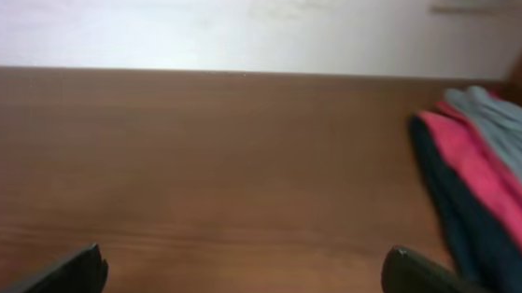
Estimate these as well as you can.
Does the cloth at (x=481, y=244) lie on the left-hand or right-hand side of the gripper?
Right.
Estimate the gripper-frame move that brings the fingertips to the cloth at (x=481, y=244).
Right 23.6 cm; down 13.8 cm; forward 16.2 cm.
